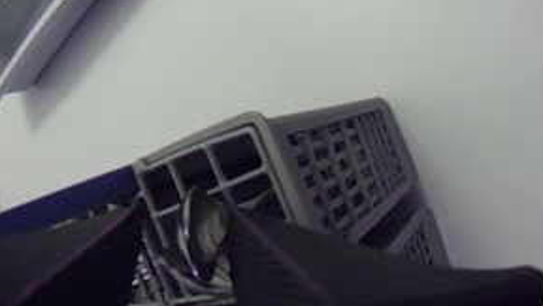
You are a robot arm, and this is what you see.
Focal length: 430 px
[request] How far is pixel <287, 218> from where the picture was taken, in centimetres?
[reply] 12.0 cm
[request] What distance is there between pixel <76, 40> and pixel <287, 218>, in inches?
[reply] 13.3 in
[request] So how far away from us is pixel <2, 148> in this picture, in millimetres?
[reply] 519 mm
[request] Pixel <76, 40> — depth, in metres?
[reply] 0.369 m
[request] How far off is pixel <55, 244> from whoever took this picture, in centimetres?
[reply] 6.7 cm
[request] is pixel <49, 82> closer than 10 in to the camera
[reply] no
